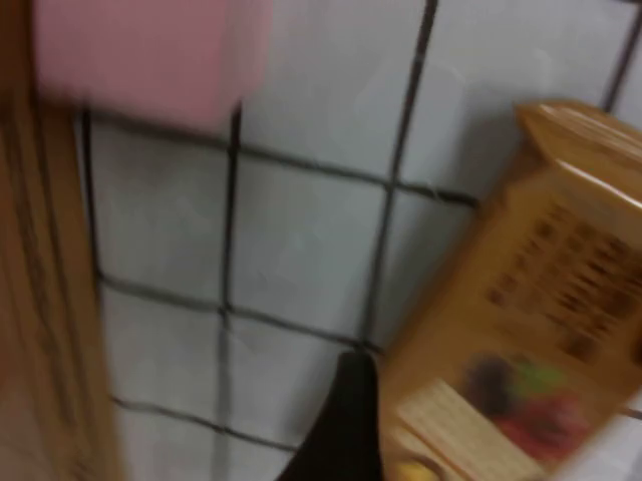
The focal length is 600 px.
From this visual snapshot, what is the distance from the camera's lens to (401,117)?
140 mm

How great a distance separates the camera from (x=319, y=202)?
0.506 feet

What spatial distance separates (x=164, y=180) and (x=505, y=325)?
94 millimetres

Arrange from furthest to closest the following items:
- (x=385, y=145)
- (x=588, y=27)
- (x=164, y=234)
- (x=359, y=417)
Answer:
(x=164, y=234) → (x=385, y=145) → (x=588, y=27) → (x=359, y=417)

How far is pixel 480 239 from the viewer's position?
0.133 metres

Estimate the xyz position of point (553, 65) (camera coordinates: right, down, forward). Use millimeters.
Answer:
(49, -38, 128)

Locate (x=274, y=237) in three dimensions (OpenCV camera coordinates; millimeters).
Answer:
(-11, -3, 162)

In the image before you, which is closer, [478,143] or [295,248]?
[478,143]

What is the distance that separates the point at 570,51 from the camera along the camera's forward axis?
12.6 centimetres

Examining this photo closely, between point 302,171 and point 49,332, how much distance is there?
77 mm

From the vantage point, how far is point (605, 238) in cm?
12.5

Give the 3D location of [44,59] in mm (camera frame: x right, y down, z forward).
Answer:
(-52, -36, 116)

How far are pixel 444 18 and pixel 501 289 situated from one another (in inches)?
2.36

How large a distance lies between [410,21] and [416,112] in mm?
20

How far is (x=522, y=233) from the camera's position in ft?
0.423

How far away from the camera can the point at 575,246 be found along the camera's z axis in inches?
4.99

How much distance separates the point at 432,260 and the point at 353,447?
0.081 m

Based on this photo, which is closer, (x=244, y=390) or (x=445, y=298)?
(x=445, y=298)

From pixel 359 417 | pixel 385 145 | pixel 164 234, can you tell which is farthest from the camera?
pixel 164 234

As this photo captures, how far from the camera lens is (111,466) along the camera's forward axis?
0.207 metres

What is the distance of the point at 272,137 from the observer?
15.0 centimetres

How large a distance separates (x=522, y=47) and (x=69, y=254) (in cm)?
12.1

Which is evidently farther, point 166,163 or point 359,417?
point 166,163
